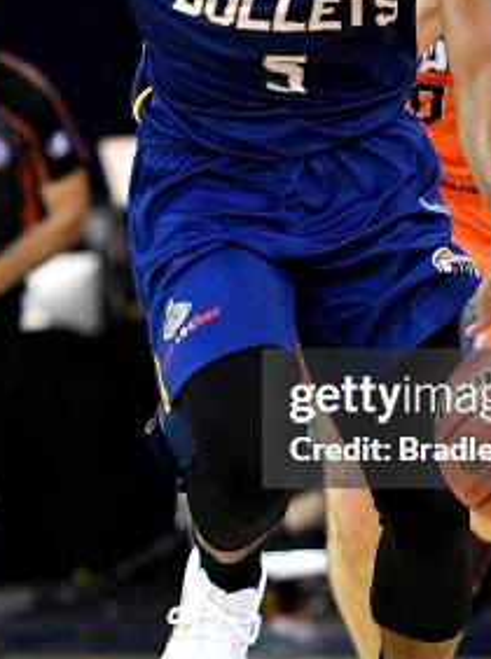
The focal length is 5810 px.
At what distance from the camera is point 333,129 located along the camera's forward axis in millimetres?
9213

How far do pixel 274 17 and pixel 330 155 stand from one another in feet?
1.04

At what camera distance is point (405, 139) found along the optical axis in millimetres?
9422

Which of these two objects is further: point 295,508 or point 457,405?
point 295,508

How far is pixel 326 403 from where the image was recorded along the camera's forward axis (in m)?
9.23

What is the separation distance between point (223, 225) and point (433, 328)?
0.38m

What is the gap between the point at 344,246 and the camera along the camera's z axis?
911 cm

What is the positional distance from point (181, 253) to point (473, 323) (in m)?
0.64

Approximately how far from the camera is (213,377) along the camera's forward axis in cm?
874

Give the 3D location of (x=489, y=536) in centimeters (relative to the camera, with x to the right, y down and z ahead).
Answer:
(46, 39, 1089)

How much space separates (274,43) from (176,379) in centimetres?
58

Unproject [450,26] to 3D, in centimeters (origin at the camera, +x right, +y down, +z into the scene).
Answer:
(31, -46, 886)

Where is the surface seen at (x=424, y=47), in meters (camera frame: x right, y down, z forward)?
(0.33, -0.51, 10.59)

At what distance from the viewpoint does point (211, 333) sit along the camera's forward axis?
880 cm

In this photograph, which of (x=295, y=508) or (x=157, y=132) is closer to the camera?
(x=157, y=132)

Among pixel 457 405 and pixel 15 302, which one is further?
pixel 15 302

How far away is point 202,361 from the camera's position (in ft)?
28.8

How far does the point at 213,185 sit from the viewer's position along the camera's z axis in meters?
9.21

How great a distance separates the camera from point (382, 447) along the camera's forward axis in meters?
8.94

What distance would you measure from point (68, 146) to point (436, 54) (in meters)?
7.34

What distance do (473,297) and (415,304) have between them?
0.09m
